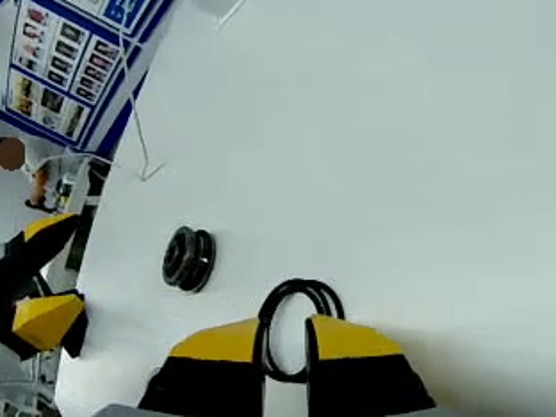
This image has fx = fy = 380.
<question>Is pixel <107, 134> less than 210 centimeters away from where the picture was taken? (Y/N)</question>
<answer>N</answer>
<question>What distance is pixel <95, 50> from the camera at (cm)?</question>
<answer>260.9</answer>
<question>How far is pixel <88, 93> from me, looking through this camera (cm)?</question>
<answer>306.0</answer>
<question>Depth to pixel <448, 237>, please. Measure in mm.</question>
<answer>112</answer>
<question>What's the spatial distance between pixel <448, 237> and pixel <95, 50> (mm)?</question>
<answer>3191</answer>
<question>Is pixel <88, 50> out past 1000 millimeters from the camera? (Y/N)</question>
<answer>Y</answer>
